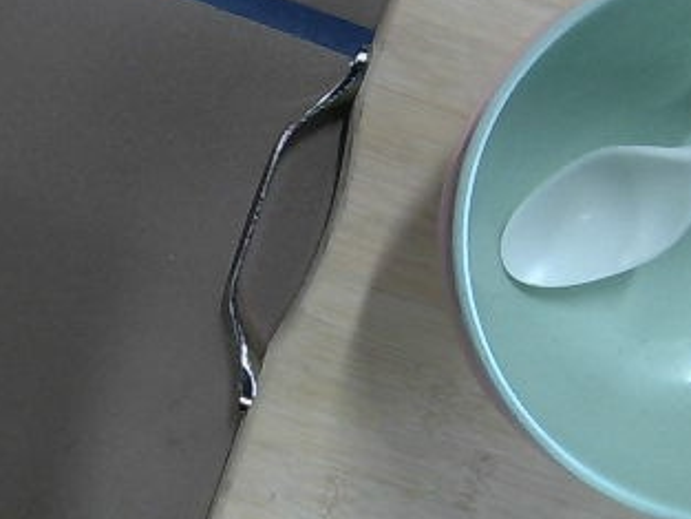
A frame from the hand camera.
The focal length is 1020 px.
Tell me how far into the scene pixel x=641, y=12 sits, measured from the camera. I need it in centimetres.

Depth: 25.6 centimetres.

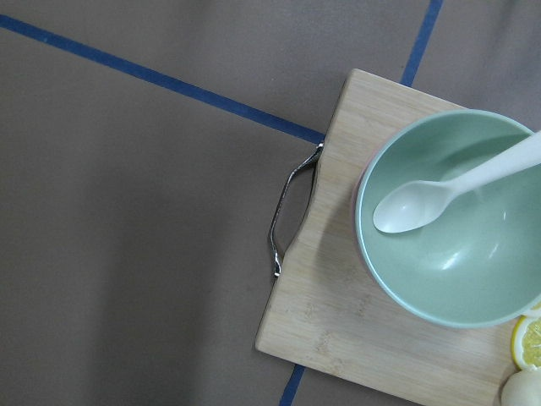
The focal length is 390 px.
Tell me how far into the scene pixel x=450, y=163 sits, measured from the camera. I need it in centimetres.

Depth: 29.1 centimetres.

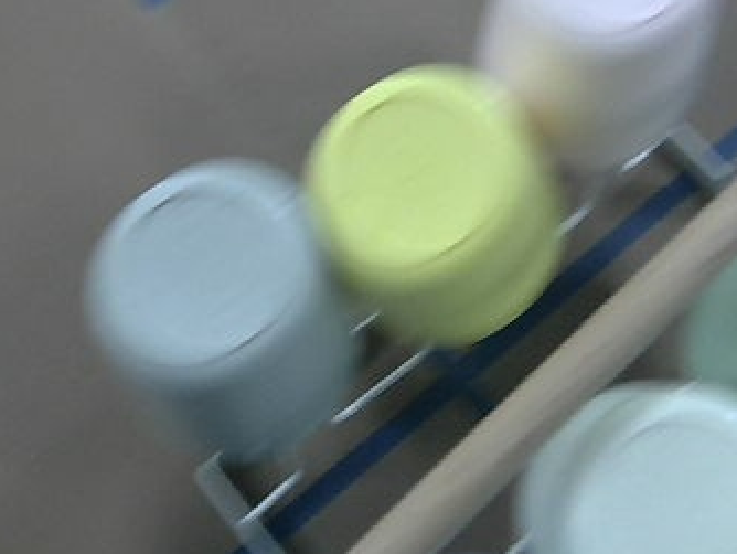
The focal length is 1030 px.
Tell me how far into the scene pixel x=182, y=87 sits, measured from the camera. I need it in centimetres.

Depth: 43.5 centimetres.

